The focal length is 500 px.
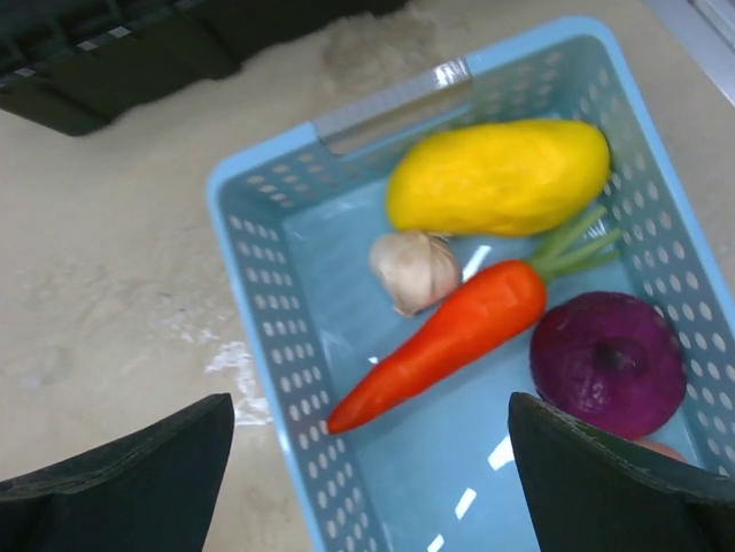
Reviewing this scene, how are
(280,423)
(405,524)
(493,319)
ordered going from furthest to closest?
1. (405,524)
2. (493,319)
3. (280,423)

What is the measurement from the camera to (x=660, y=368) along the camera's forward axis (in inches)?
9.19

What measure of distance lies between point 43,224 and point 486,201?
0.323 metres

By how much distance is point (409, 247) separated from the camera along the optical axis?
10.86 inches

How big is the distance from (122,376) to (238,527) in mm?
131

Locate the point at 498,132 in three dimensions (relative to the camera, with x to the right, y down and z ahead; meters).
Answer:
(0.068, -0.073, 0.256)

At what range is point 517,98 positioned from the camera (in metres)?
0.271

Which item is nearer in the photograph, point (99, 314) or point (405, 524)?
point (405, 524)

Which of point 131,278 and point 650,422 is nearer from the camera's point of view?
point 650,422

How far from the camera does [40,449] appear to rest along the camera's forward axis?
0.357 meters

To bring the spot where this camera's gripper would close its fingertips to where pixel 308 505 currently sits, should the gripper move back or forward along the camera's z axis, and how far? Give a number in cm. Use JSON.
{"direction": "forward", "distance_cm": 8.6}

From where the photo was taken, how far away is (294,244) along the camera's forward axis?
33.0 cm

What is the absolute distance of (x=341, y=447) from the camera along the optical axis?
293mm

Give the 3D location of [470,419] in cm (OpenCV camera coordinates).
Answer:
(6.2, 8.7, 30.0)

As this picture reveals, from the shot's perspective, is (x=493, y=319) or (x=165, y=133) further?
(x=165, y=133)

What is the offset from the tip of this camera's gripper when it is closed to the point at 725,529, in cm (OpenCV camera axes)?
(4.1, -0.9, -9.0)

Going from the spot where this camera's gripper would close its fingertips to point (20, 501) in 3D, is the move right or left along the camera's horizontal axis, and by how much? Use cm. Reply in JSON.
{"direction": "left", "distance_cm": 4.2}

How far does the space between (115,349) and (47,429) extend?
0.259 ft

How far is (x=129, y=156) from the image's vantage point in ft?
1.187

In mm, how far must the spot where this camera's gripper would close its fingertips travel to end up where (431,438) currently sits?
174

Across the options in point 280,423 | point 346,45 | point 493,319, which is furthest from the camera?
point 346,45

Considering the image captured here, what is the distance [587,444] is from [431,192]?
0.615 ft

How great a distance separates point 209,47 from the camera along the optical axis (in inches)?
12.00

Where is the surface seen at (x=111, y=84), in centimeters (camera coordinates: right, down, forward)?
(-16.2, -12.1, 31.6)

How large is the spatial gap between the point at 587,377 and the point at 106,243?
327 mm

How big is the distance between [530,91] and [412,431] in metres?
0.208

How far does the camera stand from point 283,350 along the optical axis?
265 millimetres
